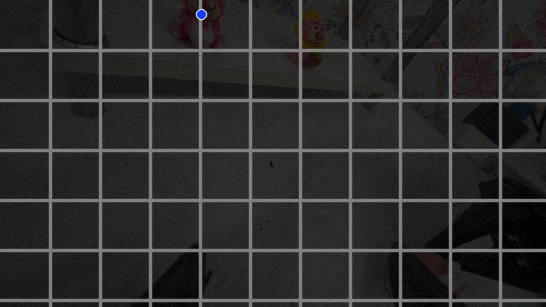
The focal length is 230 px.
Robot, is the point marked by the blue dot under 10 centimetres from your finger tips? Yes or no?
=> No
